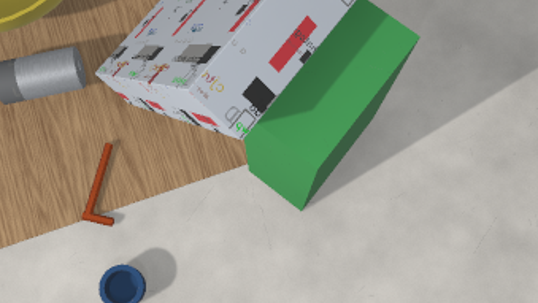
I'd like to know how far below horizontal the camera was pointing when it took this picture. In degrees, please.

78

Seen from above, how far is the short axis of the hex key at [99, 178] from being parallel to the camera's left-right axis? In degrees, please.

13

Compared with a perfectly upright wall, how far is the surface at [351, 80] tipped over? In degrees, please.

90

